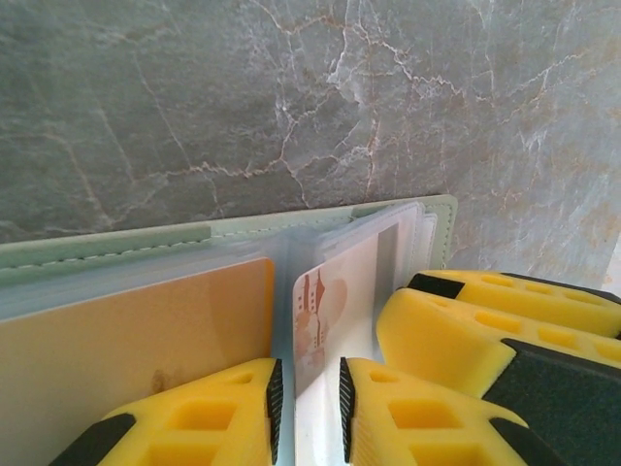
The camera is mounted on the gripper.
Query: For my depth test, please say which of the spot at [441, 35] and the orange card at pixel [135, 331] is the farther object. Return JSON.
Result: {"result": "spot at [441, 35]"}
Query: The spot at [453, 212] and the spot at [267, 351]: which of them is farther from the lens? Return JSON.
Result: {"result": "spot at [453, 212]"}
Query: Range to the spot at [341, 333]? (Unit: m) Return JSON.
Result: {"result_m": 0.108}
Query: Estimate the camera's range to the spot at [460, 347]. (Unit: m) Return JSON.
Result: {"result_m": 0.085}
